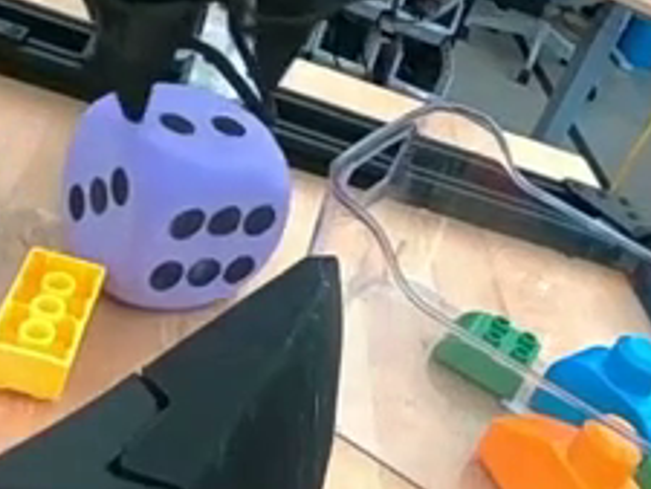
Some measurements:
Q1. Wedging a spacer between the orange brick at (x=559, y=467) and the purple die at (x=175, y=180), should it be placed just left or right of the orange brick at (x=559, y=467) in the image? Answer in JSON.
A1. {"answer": "left"}

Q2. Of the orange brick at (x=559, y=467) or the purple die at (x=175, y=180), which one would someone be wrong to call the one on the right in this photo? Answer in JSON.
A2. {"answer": "the purple die"}

